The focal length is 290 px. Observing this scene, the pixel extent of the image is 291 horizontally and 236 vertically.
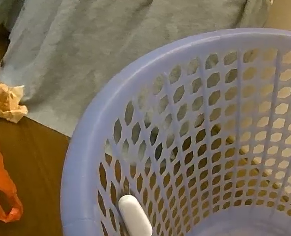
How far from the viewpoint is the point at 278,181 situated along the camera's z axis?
0.807 ft

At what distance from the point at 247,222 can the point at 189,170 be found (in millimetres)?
95

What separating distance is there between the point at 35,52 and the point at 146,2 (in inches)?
7.68

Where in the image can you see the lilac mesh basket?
(81,180)

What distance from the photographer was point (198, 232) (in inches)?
9.90

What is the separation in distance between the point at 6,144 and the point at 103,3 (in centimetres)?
24.0

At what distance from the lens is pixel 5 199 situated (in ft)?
0.770

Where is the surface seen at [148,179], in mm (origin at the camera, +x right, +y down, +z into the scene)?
(2, 38, 186)

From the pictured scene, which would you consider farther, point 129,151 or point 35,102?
point 35,102

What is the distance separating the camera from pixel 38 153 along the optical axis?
35.8 centimetres

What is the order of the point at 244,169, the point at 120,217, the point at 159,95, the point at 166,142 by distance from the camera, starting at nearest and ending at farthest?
1. the point at 120,217
2. the point at 159,95
3. the point at 166,142
4. the point at 244,169

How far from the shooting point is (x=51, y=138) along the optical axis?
0.406 m

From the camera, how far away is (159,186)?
20.1 cm

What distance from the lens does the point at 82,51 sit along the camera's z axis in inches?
17.09

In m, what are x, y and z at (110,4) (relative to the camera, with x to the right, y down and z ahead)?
(-0.048, -0.169, 0.418)

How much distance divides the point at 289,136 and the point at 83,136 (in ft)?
0.571

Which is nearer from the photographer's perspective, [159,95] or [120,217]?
[120,217]

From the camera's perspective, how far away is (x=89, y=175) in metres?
0.116
